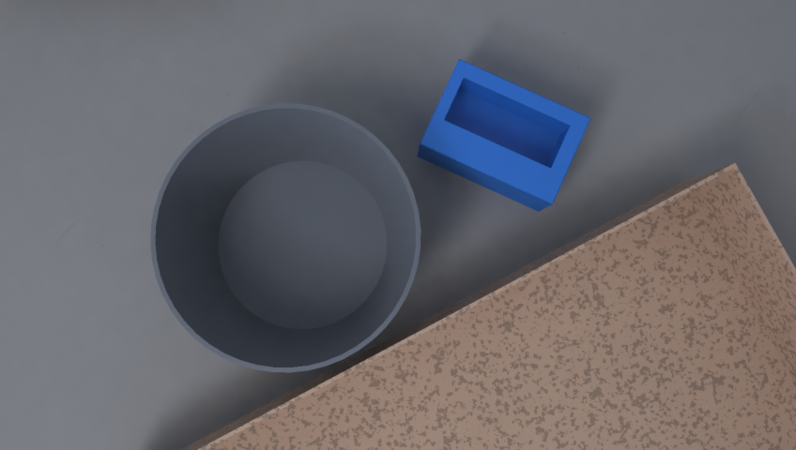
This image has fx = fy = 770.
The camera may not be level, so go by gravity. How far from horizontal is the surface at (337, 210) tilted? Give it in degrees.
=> 0
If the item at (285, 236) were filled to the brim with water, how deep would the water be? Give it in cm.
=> 6
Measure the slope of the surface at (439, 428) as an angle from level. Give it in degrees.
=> 0
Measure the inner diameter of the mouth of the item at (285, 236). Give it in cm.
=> 11
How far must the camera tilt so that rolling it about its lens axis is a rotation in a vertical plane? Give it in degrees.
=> 85
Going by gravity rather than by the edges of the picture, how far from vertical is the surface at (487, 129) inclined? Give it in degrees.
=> 90
